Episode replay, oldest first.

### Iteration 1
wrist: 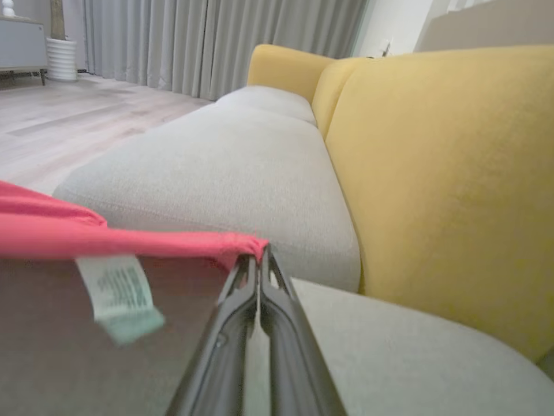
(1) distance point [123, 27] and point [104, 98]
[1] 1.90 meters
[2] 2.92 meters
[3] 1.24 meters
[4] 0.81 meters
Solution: 3
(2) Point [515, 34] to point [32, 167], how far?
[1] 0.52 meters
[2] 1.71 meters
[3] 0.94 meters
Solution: 2

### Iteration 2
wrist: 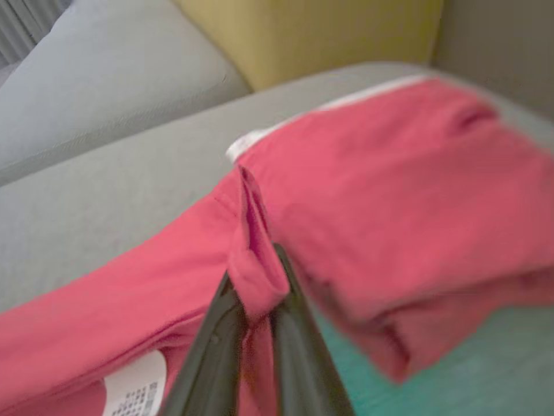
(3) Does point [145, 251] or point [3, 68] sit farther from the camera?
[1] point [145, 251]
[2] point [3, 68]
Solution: 2
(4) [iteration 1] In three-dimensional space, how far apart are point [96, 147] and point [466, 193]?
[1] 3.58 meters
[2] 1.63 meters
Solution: 2
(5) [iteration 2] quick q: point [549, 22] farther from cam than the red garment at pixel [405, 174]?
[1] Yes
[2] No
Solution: 1
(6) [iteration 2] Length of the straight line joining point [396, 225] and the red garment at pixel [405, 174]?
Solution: 0.03 meters.
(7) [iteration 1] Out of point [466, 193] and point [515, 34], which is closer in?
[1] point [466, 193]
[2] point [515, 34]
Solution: 1
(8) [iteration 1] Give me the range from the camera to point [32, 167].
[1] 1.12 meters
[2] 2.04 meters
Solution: 1
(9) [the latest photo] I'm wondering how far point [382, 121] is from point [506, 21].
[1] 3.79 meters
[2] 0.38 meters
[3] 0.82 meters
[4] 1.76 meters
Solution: 2
